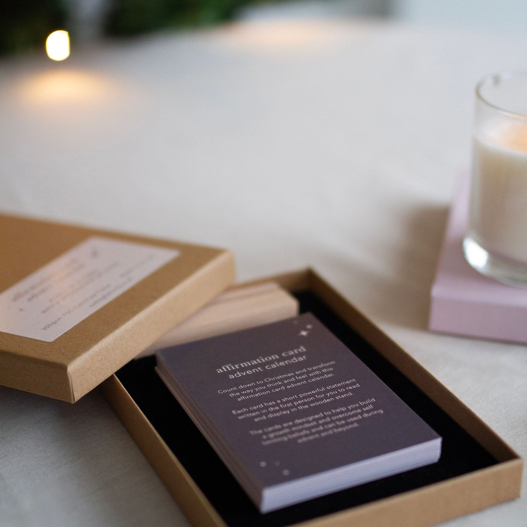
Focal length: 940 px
Given 82 cm, is the dark brown top card seen at (292,399) nearer the camera than that? Answer yes or no.
yes
what depth is pixel (366,236) at
I need it in centimeters.
51.4 cm
Camera distance of pixel (131,376) in centimeters?
39.5 cm
How far do you reckon pixel (413,373) is from the dark brown top card seen at (292,399) in centimeters?
5.5 cm
Please tell me the depth of pixel (363,325) as seen from the camera. I need it in centimeters.
41.1 cm
Calculate the distance from pixel (363,325) to pixel (131,376). I need it in centimeters.
10.3 cm
What's the z-distance of pixel (413,373) from the camera in centimeters?
38.5 cm
